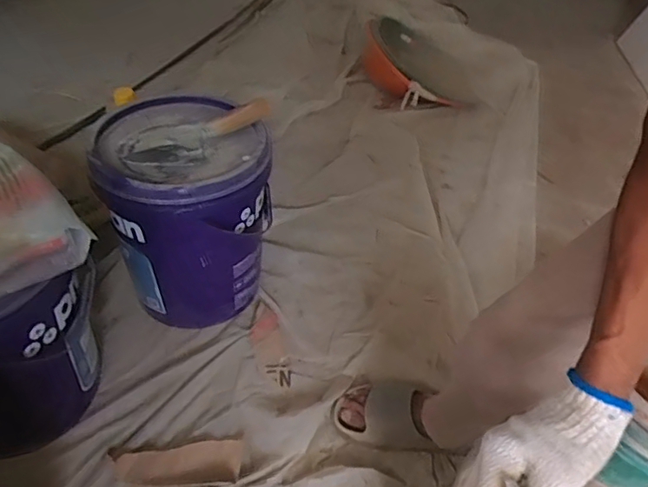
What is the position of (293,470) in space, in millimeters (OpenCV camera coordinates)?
(-51, 372, 851)

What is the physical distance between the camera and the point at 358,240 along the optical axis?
126.0 centimetres

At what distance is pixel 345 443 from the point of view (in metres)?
0.906

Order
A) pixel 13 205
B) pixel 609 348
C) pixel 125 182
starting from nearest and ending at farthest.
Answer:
pixel 609 348, pixel 13 205, pixel 125 182

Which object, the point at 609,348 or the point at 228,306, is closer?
the point at 609,348

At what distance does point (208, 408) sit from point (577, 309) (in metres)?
0.667

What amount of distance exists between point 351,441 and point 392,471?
0.084m

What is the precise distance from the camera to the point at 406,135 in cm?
157.6

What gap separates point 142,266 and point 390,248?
0.582 m

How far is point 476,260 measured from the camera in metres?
1.231

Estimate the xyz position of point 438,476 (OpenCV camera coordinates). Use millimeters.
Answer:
(198, 402, 898)

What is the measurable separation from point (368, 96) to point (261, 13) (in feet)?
2.203

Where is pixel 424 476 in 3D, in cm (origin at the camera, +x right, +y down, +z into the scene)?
(16.9, 39.3, 87.5)

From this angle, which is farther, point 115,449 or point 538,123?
point 538,123

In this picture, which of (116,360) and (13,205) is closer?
(13,205)

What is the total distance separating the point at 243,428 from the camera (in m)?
0.899

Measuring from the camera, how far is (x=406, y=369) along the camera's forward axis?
40.08 inches

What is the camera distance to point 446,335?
106.7cm

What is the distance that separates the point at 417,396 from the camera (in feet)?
3.057

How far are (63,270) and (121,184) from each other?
0.576 feet

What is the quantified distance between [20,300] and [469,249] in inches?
38.01

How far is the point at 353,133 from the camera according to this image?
1566 mm

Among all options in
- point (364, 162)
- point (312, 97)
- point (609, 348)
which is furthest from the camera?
point (312, 97)
